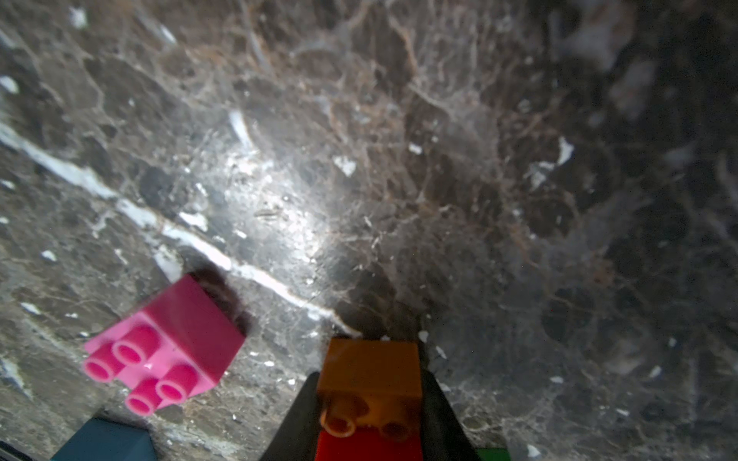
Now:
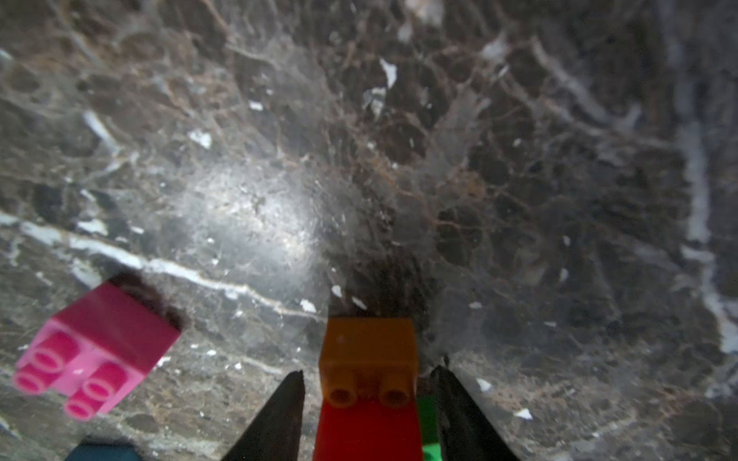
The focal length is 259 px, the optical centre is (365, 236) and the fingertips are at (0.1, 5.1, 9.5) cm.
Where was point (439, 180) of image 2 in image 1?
[570, 260]
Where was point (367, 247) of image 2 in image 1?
[472, 303]
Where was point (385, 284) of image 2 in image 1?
[474, 342]
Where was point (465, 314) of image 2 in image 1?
[543, 385]
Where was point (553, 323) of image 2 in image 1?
[626, 412]
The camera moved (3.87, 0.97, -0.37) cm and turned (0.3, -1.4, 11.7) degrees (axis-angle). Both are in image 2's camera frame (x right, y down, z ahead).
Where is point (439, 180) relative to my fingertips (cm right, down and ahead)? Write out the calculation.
Match in image 1: (570, 260)
Lens distortion: small
Corrected for the turn = (570, 260) rotated by (-0.3, 1.4, -11.7) degrees = (581, 218)
Shift in x = 581 - 439 = 142 px
Pixels from centre = 581 - 365 = 216 px
Depth = (focal length · move right - pixels from centre · move ahead) / shift = (259 · 3.87 - 216 · (-0.37)) / 142 = (1002.33 - (-79.92)) / 142 = 1082.25 / 142 = 7.6 cm
Right of the camera = (x - centre x) · depth / focal length = (439 - 365) · 7.6 / 259 = 2.2 cm
Down from the camera = (y - centre y) · depth / focal length = (180 - 236) · 7.6 / 259 = -1.6 cm
From the fingertips = (right, down, depth) - fingertips = (2.2, -1.6, 7.6) - (0.1, 5.1, 9.5) = (2.1, -6.7, -1.9) cm
Between the fingers? no
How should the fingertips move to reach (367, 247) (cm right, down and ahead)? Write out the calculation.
Match in image 1: (472, 303)
Lens distortion: small
Corrected for the turn = (472, 303) rotated by (-0.3, 1.4, -11.7) degrees = (491, 281)
Shift in x = 491 - 367 = 124 px
Pixels from centre = 491 - 365 = 126 px
Depth = (focal length · move right - pixels from centre · move ahead) / shift = (259 · 3.87 - 126 · (-0.37)) / 124 = (1002.33 - (-46.62)) / 124 = 1048.95 / 124 = 8.5 cm
Right of the camera = (x - centre x) · depth / focal length = (367 - 365) · 8.5 / 259 = 0.1 cm
Down from the camera = (y - centre y) · depth / focal length = (247 - 236) · 8.5 / 259 = 0.4 cm
From the fingertips = (right, down, depth) - fingertips = (0.1, 0.4, 8.5) - (0.1, 5.1, 9.5) = (0.0, -4.7, -1.0) cm
Between the fingers? no
